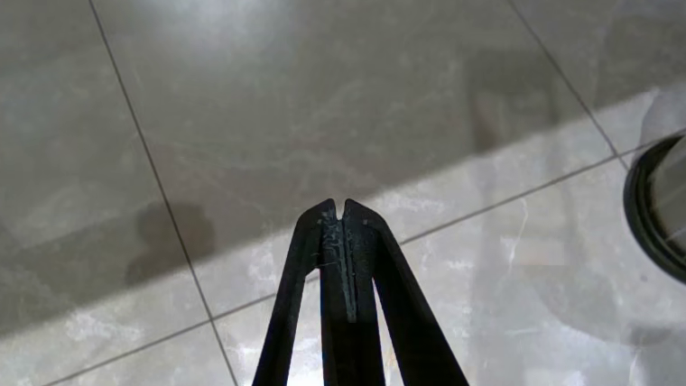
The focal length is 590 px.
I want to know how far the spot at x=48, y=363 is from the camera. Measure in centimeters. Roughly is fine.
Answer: Depth: 66 centimetres.
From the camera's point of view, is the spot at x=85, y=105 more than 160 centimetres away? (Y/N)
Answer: N.
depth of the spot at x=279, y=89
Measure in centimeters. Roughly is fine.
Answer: It's roughly 87 centimetres from the lens.
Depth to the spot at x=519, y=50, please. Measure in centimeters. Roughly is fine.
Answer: Somewhere near 94 centimetres.
